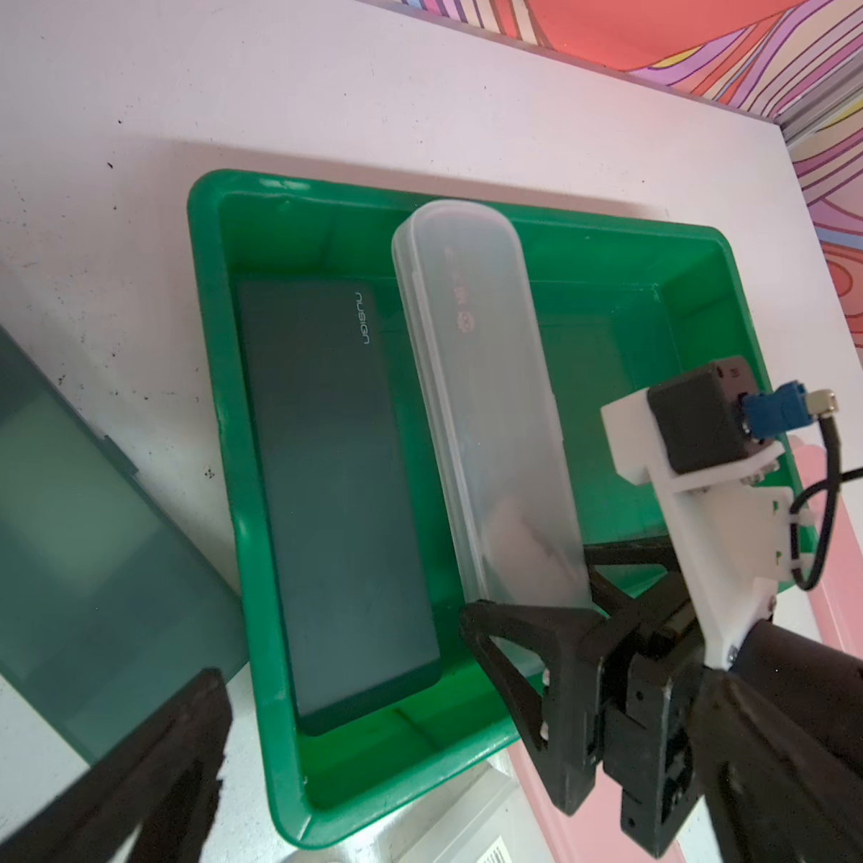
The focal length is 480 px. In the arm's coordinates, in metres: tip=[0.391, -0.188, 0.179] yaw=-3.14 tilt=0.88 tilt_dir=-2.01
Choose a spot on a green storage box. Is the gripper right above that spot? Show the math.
Green storage box: pixel (641, 310)
Going straight down, the gripper lands at: (315, 637)
Error right in the picture ~ 0.249 m
Error up in the picture ~ 0.225 m
Picture right, in the arm's axes = (cos(yaw), sin(yaw)) = (cos(-3.14), sin(-3.14)) = (-1.000, -0.002)
Picture up, in the arm's axes = (-sin(yaw), cos(yaw)) = (0.002, -1.000)
Move = error right * picture right + error up * picture up = 0.249 * (-1.000, -0.002) + 0.225 * (0.002, -1.000) = (-0.249, -0.225) m
New position = tip + move = (0.391, -0.188) + (-0.249, -0.225) = (0.142, -0.413) m
Length of the move = sqrt((-0.249)**2 + (-0.225)**2) = 0.336 m
Lined up (within 0.02 m)? 0.336 >= 0.02, so no
